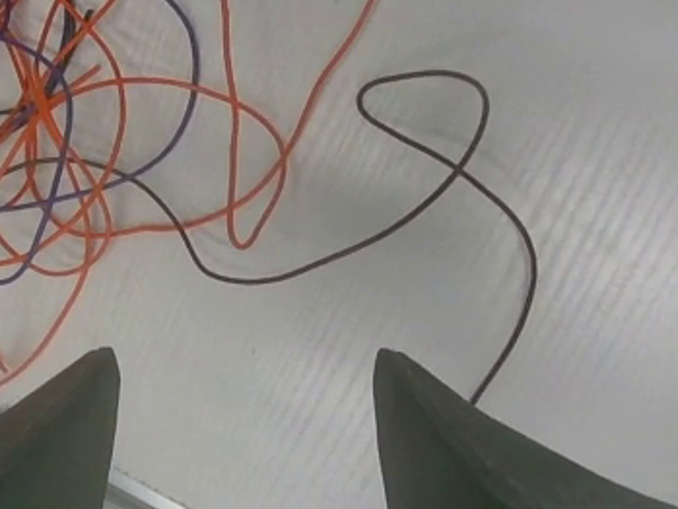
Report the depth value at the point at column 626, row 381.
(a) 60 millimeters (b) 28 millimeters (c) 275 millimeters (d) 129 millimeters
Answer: c
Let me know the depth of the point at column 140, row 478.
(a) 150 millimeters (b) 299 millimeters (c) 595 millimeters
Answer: b
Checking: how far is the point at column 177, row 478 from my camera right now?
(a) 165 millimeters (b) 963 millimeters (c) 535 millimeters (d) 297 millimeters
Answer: d
